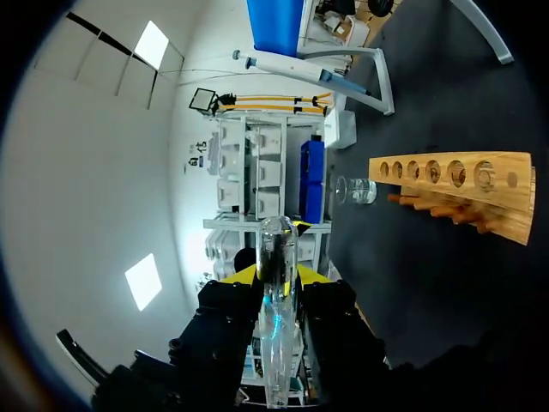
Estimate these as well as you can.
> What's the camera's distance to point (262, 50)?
0.21 m.
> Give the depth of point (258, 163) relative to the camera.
1.69 m.
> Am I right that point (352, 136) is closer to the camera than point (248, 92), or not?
Yes.
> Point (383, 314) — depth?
0.28 m.
